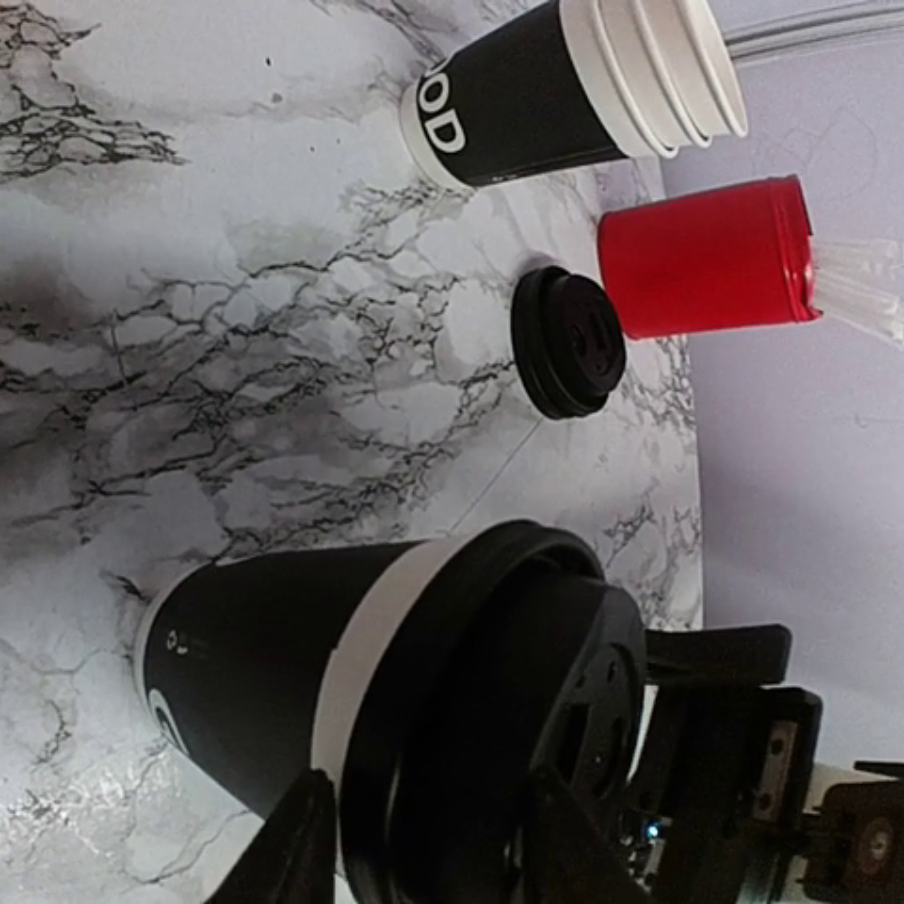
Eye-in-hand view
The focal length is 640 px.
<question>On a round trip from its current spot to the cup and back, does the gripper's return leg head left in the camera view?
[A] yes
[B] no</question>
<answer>[A]</answer>
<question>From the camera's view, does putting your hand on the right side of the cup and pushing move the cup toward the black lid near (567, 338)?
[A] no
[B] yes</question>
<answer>[B]</answer>
